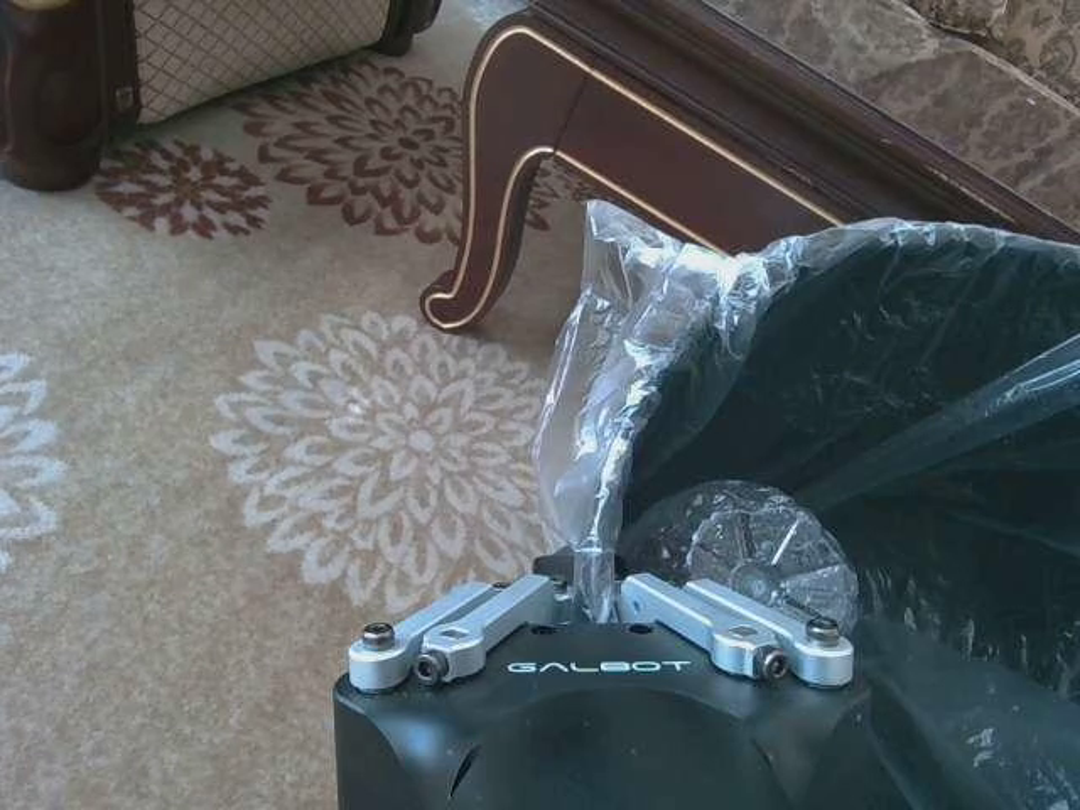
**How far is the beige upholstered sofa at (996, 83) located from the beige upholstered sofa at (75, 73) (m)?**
About 2.219 meters.

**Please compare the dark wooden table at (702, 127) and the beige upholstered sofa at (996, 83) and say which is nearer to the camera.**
The dark wooden table.

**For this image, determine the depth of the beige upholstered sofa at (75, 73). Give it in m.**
About 0.740 meters.

